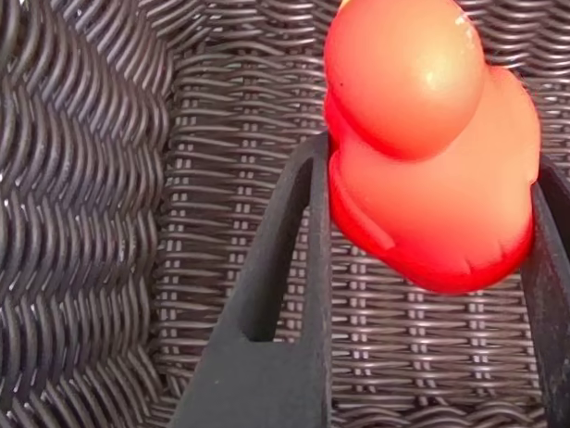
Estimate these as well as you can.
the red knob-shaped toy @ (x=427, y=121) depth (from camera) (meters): 0.090
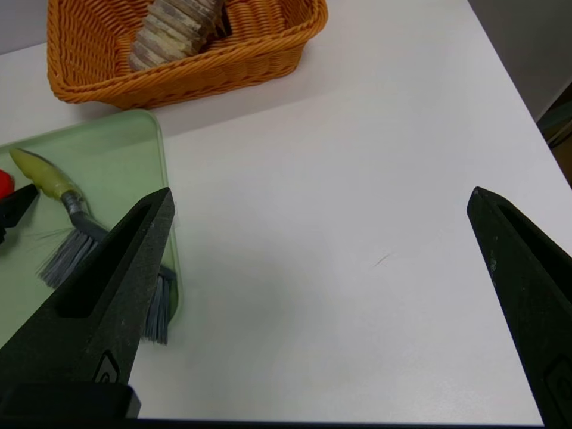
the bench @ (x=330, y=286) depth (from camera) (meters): 0.378
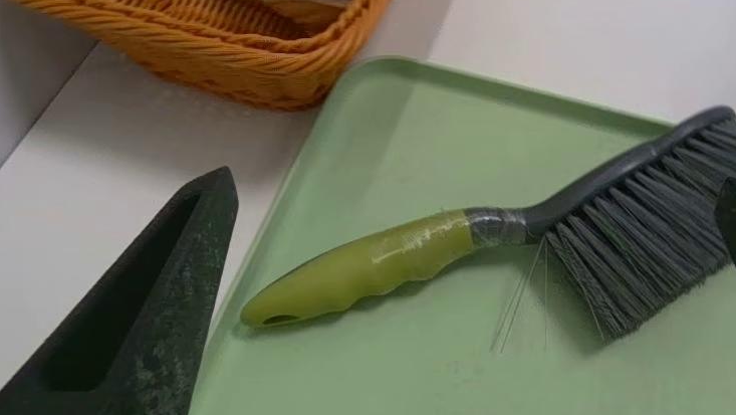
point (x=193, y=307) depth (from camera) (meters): 0.101
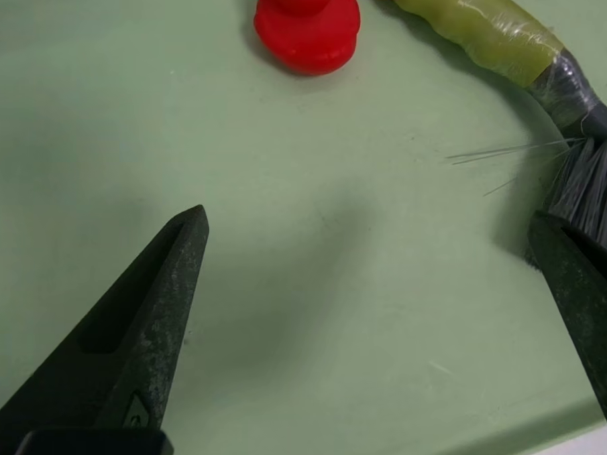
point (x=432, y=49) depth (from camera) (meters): 0.212
